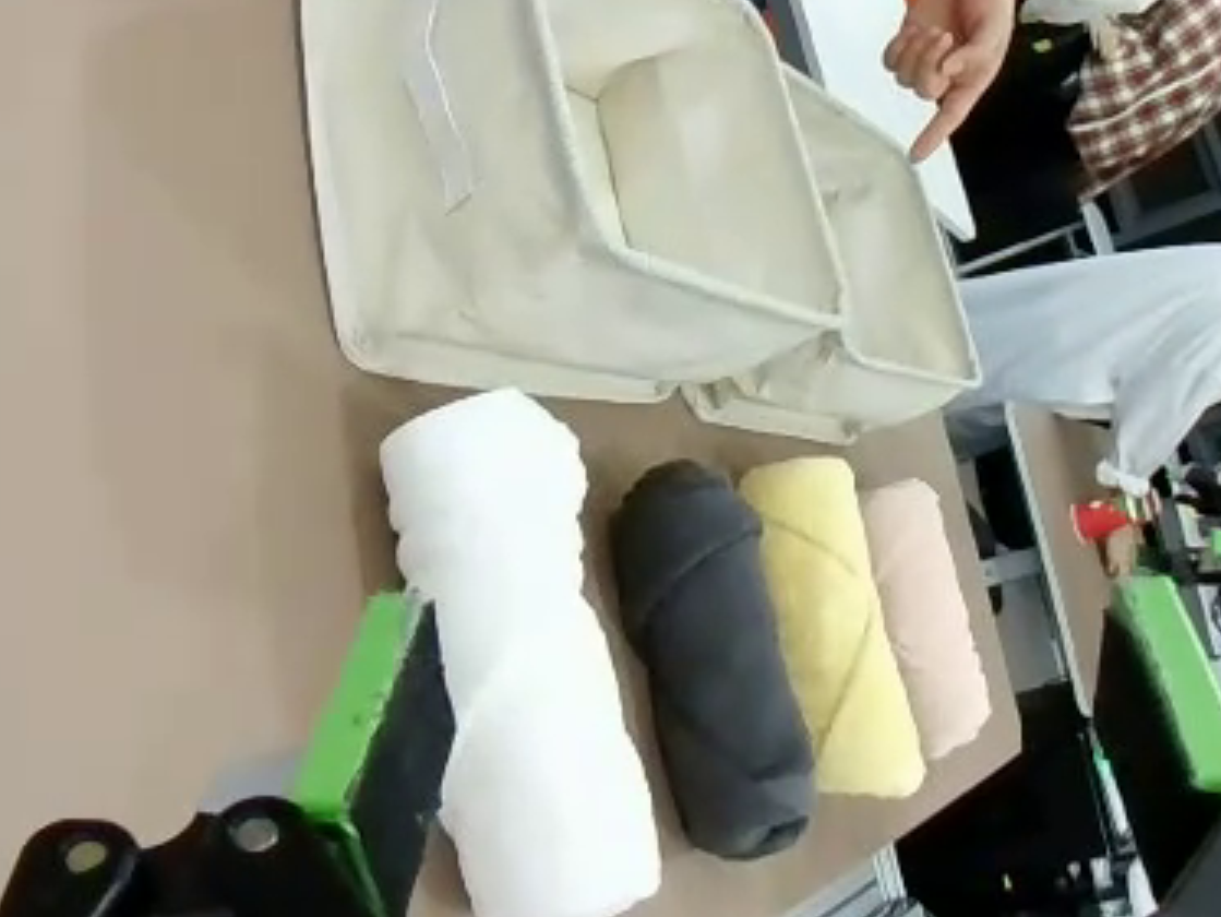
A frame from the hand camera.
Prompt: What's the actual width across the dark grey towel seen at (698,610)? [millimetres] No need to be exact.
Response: 70 mm

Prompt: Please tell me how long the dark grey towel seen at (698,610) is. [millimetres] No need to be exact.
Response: 209 mm

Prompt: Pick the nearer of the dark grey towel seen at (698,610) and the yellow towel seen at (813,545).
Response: the dark grey towel

